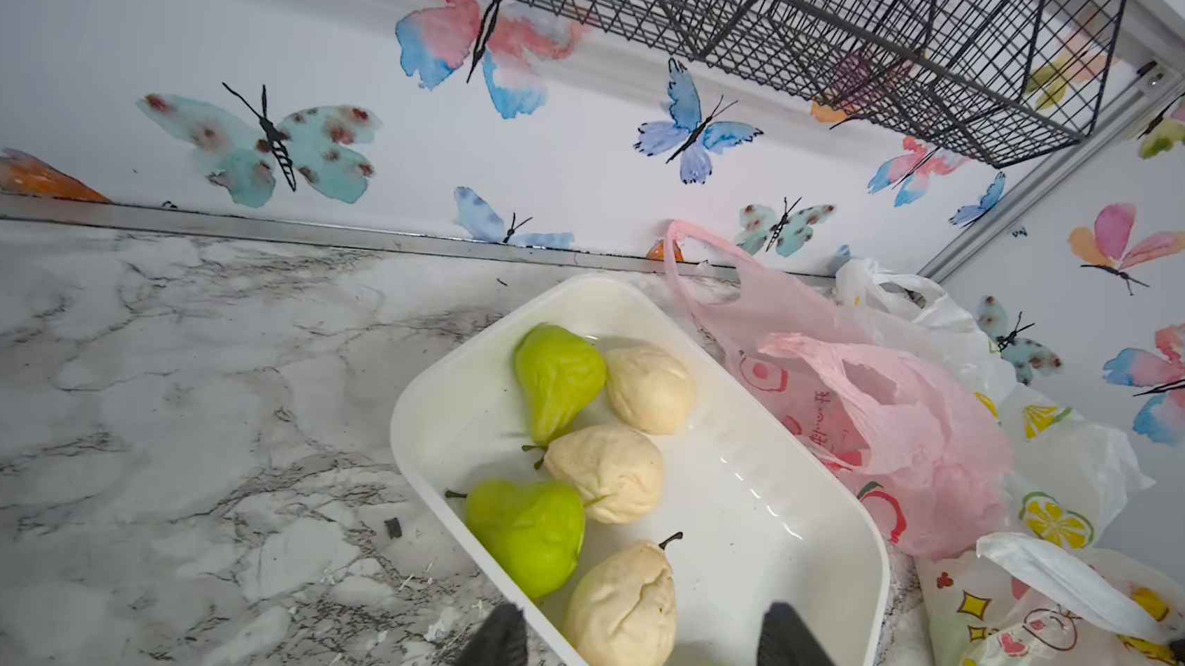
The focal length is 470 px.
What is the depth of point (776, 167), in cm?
54.3
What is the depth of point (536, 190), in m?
0.475
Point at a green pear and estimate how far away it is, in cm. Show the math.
Position in the image: (556, 362)
Edge pixels: (519, 346), (580, 411)
Size in pixels = √((580 − 519)² + (411 − 346)²) = 89 px
Actual size ≈ 6.9 cm
Distance from the camera = focal length × actual size ÷ size in pixels = 470 × 6.9 ÷ 89 = 36.4 cm
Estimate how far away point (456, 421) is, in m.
0.368
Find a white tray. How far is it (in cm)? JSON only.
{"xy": [780, 534], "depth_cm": 44.0}
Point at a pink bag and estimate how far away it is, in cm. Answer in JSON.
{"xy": [902, 432], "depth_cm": 38.7}
